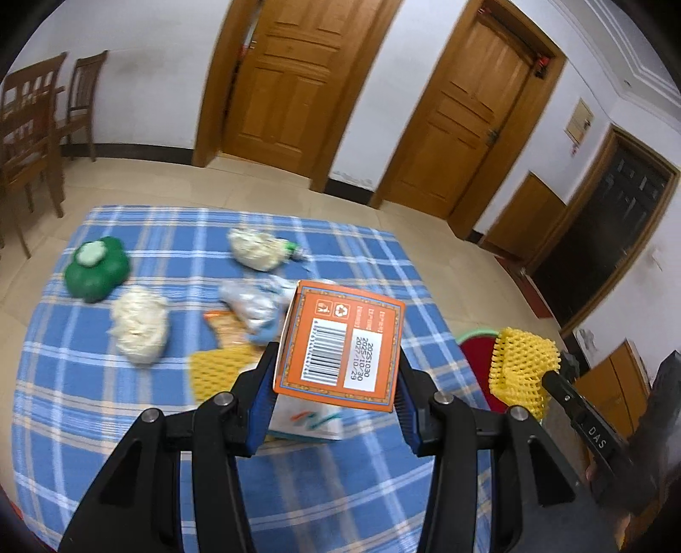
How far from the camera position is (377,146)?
155.3 cm

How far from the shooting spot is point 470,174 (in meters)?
1.962

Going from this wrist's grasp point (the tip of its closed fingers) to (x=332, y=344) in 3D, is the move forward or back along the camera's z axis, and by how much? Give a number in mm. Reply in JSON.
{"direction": "back", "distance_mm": 38}

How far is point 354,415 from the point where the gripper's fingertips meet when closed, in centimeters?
13.4

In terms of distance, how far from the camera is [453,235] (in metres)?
2.108

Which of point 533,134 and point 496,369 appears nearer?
point 496,369

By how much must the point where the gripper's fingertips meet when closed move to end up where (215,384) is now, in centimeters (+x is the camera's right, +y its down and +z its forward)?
(-9.6, 4.7, 4.8)

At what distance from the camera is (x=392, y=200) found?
2.089 meters

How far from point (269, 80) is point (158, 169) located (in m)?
1.000

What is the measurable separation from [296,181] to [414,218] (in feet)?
3.253

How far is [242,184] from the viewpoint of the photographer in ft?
5.030

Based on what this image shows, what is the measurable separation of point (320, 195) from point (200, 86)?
45.47 inches

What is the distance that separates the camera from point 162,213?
1.066 feet

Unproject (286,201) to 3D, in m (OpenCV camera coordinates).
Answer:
(-0.318, -0.496, 1.551)

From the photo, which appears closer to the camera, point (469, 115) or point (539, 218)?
point (469, 115)

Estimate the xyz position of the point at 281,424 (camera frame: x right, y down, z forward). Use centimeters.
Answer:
(-4.1, 10.4, 16.6)

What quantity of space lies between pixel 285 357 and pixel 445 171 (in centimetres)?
227.9

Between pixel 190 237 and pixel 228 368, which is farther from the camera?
pixel 190 237

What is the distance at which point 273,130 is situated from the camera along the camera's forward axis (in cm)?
166.5

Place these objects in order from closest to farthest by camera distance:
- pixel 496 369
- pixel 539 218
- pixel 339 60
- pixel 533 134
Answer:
pixel 496 369
pixel 339 60
pixel 533 134
pixel 539 218

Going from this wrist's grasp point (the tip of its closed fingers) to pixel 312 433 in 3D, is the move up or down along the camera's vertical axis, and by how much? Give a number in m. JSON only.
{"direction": "down", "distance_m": 0.081}

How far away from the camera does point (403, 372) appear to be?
91 mm

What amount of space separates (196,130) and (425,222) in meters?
1.896

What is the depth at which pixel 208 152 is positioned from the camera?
1550mm

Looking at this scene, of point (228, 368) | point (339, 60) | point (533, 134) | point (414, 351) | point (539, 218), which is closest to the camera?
point (228, 368)

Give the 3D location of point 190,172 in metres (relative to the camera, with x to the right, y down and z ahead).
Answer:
(-1.002, -0.745, 1.467)

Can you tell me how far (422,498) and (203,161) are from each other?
6.578 feet
